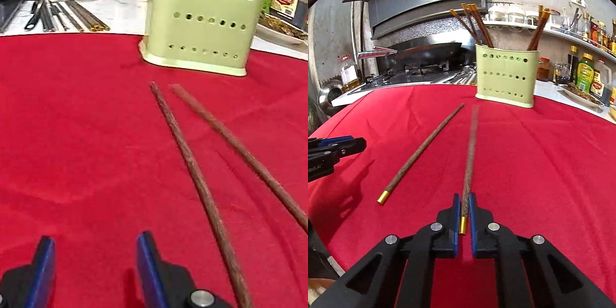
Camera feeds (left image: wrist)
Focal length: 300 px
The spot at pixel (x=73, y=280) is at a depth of 5.4 inches.
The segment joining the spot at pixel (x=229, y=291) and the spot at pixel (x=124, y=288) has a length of 2.3 inches.
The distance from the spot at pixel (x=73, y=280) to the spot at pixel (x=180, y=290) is 3.1 inches.
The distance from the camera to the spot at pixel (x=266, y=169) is 9.1 inches.
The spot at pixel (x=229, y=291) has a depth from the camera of 5.8 inches.
